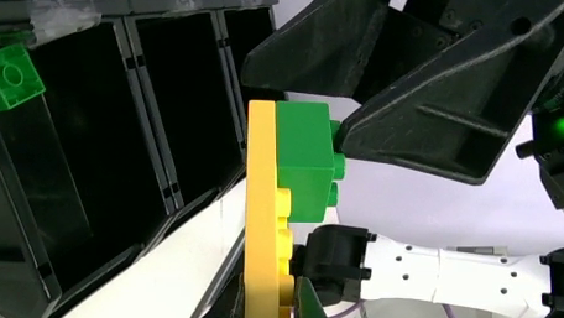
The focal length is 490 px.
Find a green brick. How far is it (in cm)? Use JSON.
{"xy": [307, 155], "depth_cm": 16.0}
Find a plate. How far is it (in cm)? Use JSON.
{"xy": [266, 248], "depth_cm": 13.8}
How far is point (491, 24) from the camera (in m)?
0.179
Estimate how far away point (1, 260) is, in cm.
25.3
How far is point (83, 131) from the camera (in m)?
0.345
